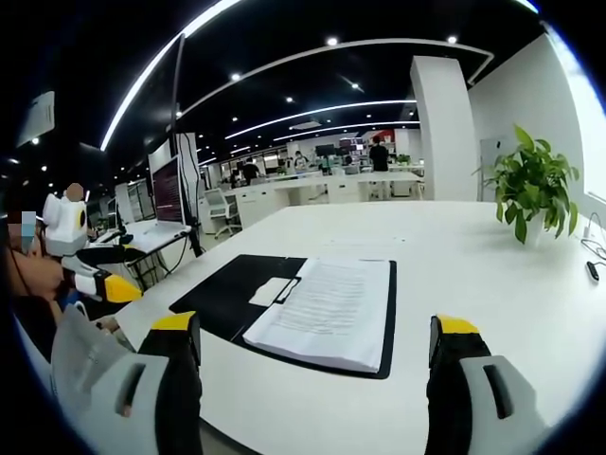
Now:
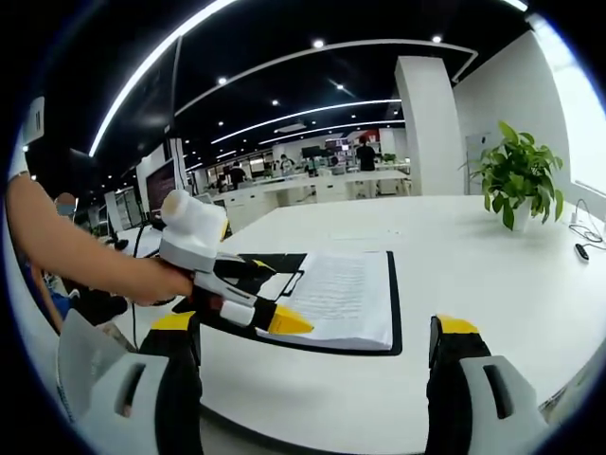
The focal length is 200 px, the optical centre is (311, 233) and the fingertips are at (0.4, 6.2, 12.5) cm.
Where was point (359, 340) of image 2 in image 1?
[345, 360]
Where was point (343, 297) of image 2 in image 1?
[336, 309]
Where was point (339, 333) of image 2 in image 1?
[326, 350]
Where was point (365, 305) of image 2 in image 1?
[358, 321]
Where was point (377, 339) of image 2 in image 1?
[364, 361]
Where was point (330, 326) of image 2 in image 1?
[318, 341]
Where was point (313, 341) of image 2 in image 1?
[299, 356]
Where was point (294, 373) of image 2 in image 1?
[281, 386]
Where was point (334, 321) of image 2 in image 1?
[323, 336]
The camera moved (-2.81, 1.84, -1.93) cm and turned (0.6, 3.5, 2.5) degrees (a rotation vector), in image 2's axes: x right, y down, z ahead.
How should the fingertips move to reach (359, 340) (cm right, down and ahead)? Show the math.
Same point in image 1: (345, 360)
Lens distortion: significant, but it mostly cancels in the depth
With the camera's turn undone = (345, 360) rotated by (-0.6, -3.5, -2.5) degrees = (338, 360)
Shift in x = 338 - 359 = -21 px
Pixels from centre = 338 - 311 = 27 px
Depth = (focal length * move right - pixels from centre * move ahead) / shift = (200 * (-2.81) - 27 * (-1.93)) / (-21) = (-562 - (-52.11)) / (-21) = -509.89 / (-21) = 24.3 cm
Right of the camera ~ 6.7 cm
Down from the camera ~ 14.9 cm
From the fingertips = (right, down, depth) - fingertips = (6.7, 14.9, 24.3) - (0.4, 6.2, 12.5) = (6.3, 8.7, 11.8) cm
Is that point where the fingertips would close? no
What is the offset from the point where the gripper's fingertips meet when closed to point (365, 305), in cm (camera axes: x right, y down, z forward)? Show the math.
Same point in image 1: (358, 321)
Lens distortion: small
With the camera's turn undone = (358, 321) rotated by (-0.6, -3.5, -2.5) degrees = (349, 320)
Shift in x = 349 - 365 = -16 px
Pixels from centre = 349 - 311 = 38 px
Depth = (focal length * move right - pixels from centre * move ahead) / shift = (200 * (-2.81) - 38 * (-1.93)) / (-16) = (-562 - (-73.34)) / (-16) = -488.66 / (-16) = 30.5 cm
Right of the camera ~ 9.0 cm
Down from the camera ~ 11.9 cm
From the fingertips = (right, down, depth) - fingertips = (9.0, 11.9, 30.5) - (0.4, 6.2, 12.5) = (8.6, 5.7, 18.0) cm
Is that point where the fingertips would close? no
